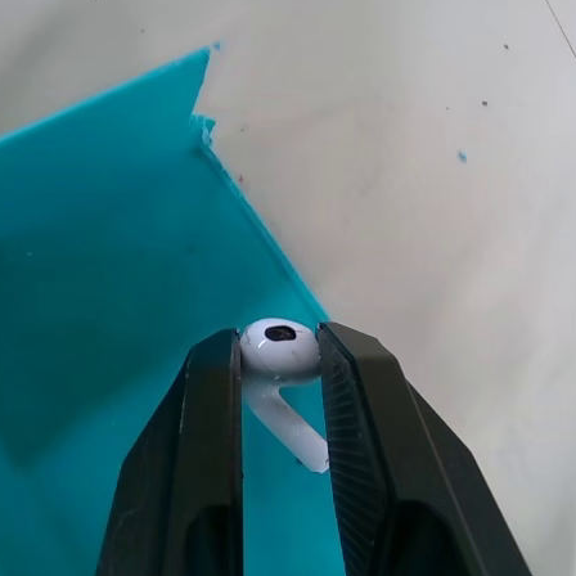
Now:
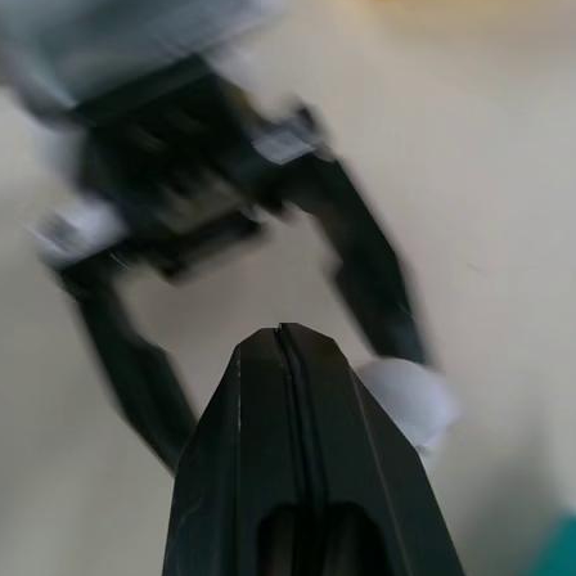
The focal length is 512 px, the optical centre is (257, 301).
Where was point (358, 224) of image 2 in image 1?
moved
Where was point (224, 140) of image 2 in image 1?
moved
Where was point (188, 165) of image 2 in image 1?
moved
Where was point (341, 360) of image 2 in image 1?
on the gripper
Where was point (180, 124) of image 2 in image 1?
moved
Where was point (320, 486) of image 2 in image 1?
on the gripper
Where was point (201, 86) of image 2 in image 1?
moved
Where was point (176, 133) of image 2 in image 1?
moved
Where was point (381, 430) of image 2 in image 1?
on the gripper
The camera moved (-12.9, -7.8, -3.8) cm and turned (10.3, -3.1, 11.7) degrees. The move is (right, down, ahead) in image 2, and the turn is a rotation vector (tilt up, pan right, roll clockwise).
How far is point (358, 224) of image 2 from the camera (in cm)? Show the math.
Match in image 1: it moved, so can't triangulate
Depth ≈ 14.2 cm
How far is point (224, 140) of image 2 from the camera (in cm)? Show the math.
Match in image 1: it moved, so can't triangulate
Depth ≈ 13.1 cm
